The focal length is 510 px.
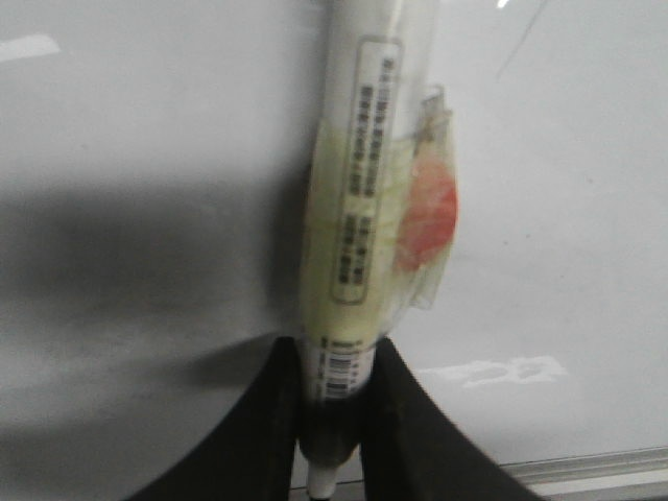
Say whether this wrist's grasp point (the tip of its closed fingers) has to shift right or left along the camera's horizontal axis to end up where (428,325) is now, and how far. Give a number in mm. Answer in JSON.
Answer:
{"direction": "right", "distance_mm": 23}

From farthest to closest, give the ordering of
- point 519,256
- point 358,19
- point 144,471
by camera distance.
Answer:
1. point 144,471
2. point 519,256
3. point 358,19

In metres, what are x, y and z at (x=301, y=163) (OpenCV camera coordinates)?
(-0.006, -0.013, 0.099)

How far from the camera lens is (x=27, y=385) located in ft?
0.404

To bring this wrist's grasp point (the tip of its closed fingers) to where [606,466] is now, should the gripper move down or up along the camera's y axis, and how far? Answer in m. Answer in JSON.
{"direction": "down", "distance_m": 0.038}

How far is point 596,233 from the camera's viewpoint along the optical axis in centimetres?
11.6

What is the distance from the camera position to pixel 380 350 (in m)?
0.105

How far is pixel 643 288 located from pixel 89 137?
0.417 ft

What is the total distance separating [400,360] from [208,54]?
0.067 meters

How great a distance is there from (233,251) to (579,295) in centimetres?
8.3

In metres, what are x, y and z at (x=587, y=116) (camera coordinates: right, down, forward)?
(0.049, -0.022, 0.102)

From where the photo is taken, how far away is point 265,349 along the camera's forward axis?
0.121m

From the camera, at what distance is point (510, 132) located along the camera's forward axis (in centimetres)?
10.2

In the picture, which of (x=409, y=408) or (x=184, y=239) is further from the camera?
(x=184, y=239)

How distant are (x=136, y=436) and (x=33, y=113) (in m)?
0.084

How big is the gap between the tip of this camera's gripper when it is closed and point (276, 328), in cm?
1.7

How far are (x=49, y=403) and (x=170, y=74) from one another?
0.087 meters

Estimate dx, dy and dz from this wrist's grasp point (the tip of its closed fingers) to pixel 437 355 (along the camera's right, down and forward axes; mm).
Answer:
(27, -1, 15)

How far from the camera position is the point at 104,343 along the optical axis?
0.118 metres

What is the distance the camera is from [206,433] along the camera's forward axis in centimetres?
13.4

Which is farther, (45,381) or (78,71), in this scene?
(45,381)

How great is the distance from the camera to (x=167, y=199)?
10.2 centimetres

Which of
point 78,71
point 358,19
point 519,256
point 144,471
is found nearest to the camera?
point 358,19

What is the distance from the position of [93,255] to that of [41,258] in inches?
0.42

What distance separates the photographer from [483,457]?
0.072 metres

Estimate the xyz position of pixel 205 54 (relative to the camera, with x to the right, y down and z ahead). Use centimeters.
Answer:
(-2.3, -3.1, 9.1)

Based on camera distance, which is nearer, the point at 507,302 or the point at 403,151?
the point at 403,151
